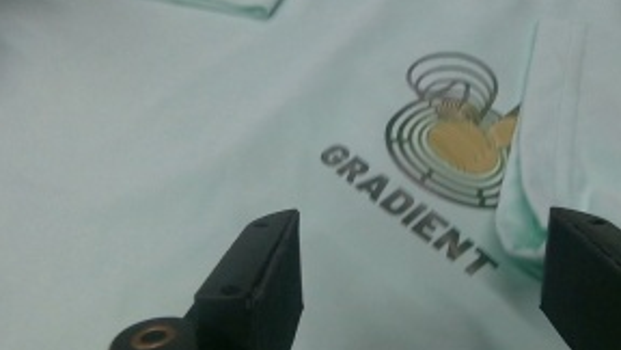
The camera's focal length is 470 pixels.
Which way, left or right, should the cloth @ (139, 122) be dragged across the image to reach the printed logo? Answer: right
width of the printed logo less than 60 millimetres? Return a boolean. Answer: True
